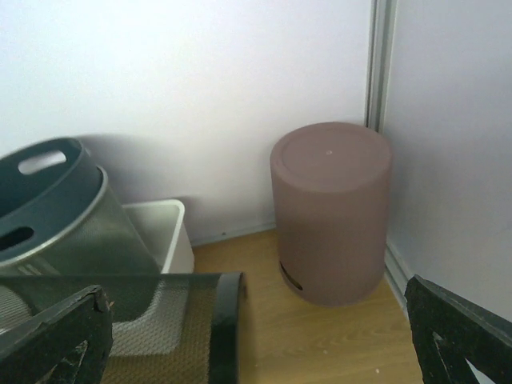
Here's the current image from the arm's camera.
Tip to tip, the brown container at x=330, y=167 measures about 34.2 cm.
The brown container at x=330, y=167 is roughly 18.2 cm across.
